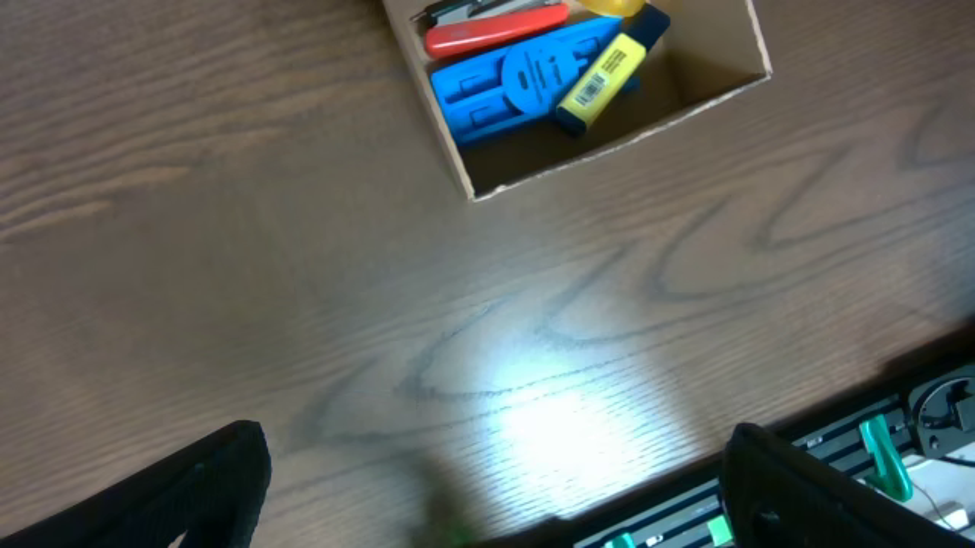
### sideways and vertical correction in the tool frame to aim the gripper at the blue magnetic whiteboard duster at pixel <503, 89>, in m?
right 0.009 and up 0.037

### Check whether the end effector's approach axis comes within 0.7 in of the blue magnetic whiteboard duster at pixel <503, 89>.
Nope.

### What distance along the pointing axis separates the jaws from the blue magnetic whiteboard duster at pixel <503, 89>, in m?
0.289

